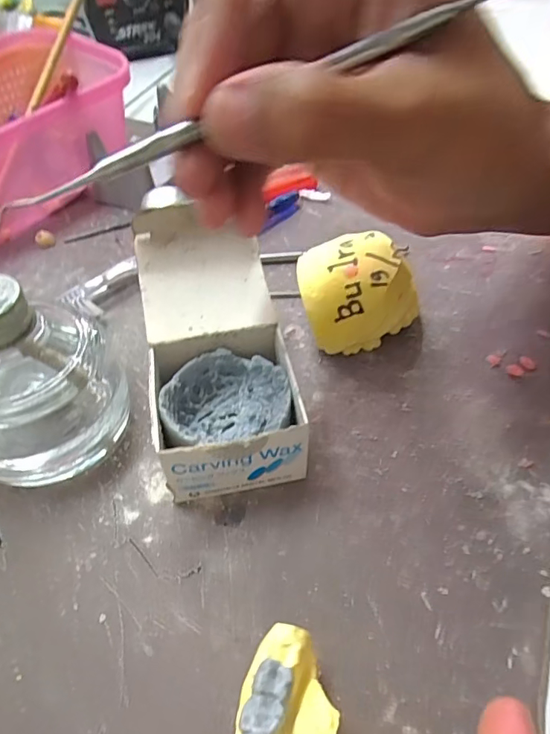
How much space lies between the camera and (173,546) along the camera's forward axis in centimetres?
17.0

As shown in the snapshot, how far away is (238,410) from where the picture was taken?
0.20m

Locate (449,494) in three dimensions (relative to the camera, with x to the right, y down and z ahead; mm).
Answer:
(67, 50, 186)

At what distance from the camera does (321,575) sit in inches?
6.42

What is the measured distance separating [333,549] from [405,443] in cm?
5.8

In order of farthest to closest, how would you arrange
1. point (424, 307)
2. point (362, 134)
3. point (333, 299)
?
point (424, 307)
point (333, 299)
point (362, 134)

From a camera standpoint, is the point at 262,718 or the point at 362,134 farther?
the point at 362,134

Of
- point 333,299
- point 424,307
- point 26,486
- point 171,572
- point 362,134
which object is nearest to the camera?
point 362,134

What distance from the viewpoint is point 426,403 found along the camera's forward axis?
0.22 m

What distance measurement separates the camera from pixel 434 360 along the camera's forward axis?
238 mm

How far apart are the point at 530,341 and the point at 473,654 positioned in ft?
0.50

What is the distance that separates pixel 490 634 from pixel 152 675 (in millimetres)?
110

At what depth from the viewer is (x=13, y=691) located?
134mm

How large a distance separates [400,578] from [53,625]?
12.1cm

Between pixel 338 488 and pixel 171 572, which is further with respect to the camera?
pixel 338 488

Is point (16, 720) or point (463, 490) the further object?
point (463, 490)

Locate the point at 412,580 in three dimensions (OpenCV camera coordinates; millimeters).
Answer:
(48, 75, 162)

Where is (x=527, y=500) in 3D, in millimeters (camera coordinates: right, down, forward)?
(95, 52, 184)

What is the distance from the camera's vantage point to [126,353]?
0.796ft

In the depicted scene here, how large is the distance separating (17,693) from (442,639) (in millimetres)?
137

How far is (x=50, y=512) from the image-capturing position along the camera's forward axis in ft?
0.59

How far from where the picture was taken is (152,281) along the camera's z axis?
0.685 ft
